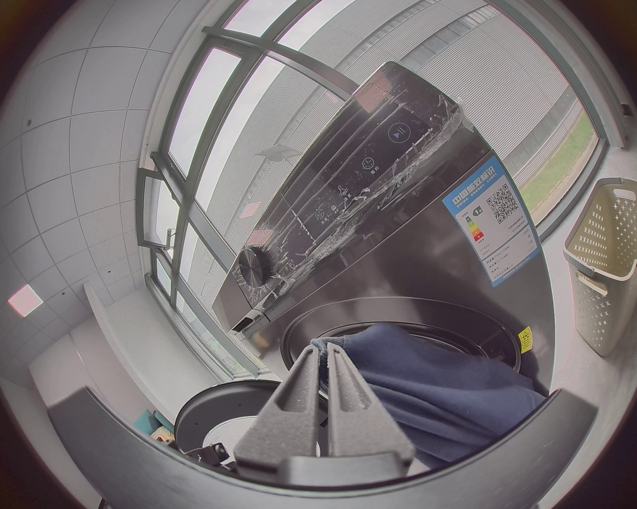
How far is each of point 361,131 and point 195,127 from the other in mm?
1852

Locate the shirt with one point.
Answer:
(431,391)

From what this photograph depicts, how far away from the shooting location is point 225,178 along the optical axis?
1.230 meters

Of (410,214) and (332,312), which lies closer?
(410,214)

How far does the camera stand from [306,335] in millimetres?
283

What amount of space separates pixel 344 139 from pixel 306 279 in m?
0.161

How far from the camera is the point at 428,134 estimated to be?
0.342 feet

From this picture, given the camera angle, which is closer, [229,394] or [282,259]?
[282,259]

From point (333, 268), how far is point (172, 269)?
3.082 metres

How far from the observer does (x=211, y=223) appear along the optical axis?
57.73 inches

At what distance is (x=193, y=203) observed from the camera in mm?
1427

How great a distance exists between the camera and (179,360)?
229.0cm

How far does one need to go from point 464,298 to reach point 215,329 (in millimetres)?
2859

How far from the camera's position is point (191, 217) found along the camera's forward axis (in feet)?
4.487

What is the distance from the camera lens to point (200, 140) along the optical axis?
1123 millimetres

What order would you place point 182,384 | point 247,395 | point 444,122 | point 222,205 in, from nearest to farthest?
point 444,122 → point 247,395 → point 222,205 → point 182,384

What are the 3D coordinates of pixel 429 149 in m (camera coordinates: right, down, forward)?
(0.087, -0.084, 0.109)

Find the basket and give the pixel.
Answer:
[607, 257]

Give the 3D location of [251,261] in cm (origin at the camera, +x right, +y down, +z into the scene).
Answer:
(-9.5, 1.0, 23.4)
